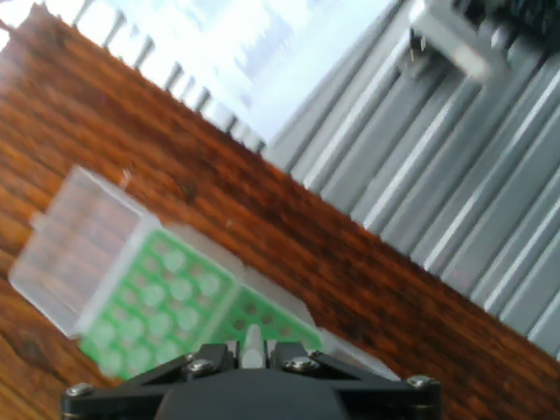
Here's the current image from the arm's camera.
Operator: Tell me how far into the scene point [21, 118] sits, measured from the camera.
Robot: 56.2 centimetres.
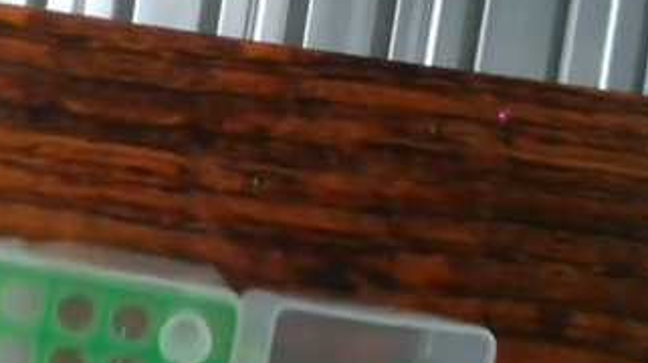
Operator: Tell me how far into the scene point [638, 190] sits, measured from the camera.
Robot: 43.4 centimetres.
